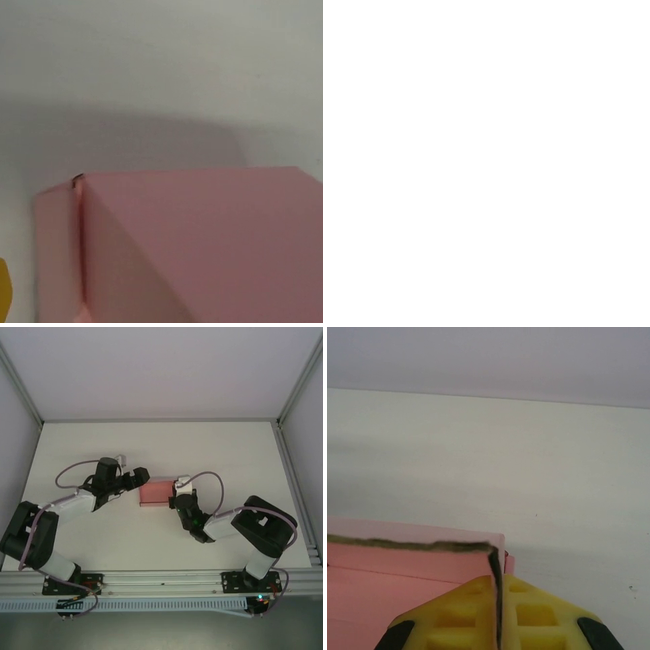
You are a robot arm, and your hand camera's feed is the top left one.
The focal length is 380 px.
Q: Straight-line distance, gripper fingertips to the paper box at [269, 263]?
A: approx. 4.0 cm
